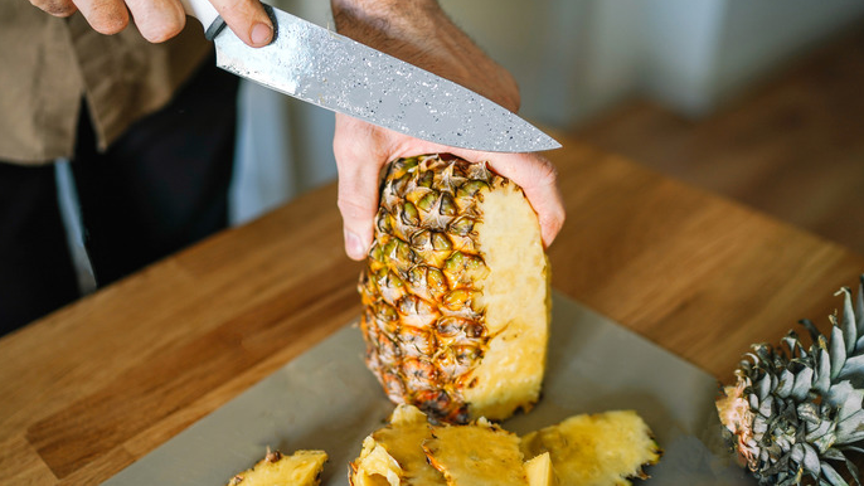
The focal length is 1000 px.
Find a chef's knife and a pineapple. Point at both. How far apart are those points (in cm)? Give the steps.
Chef's knife: at (359, 81), depth ≈ 56.6 cm
Pineapple: at (455, 291), depth ≈ 55.2 cm
Gap across the image ≈ 12.9 cm
Depth gap = 56.6 − 55.2 = 1.4 cm
Distance = √(gap across the image² + depth gap²) = √(12.9² + 1.4²) = 13.0 cm
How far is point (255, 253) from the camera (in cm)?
73.9
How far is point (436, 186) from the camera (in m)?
0.56
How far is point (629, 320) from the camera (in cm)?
67.9
